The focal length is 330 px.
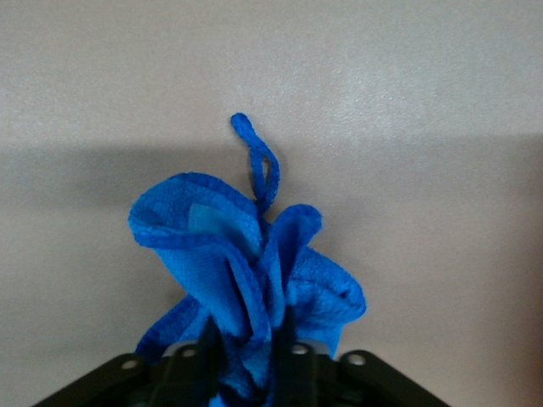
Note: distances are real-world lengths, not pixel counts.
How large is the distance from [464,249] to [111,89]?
0.187 m

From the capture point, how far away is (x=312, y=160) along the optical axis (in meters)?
0.156

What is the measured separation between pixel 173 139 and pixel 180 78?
27mm

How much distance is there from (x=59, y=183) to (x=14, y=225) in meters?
0.031

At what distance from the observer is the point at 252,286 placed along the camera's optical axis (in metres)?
0.121

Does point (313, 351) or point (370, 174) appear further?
point (370, 174)

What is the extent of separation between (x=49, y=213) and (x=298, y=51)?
0.139 meters

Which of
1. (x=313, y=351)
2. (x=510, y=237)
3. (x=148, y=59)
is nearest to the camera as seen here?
(x=313, y=351)

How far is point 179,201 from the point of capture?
0.127 m

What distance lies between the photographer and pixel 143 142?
5.97 inches

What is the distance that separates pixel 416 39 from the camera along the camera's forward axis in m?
0.147

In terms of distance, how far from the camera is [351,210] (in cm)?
16.1

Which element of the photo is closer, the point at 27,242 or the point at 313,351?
the point at 313,351

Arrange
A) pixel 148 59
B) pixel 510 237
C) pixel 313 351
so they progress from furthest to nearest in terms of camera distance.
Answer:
pixel 510 237
pixel 148 59
pixel 313 351

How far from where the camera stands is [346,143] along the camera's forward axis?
15.5cm

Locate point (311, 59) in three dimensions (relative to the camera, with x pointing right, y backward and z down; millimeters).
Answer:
(18, -147, -64)

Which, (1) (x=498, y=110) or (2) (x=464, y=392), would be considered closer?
(1) (x=498, y=110)

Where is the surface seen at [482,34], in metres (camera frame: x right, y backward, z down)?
(0.095, -0.147, -0.076)

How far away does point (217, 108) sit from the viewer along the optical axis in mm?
150

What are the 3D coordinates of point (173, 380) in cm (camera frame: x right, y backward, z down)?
(-2.8, -9.5, 5.2)

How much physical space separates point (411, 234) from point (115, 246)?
0.482 feet

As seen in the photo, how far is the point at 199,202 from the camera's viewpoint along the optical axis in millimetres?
127

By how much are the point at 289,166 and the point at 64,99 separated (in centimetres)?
10.6
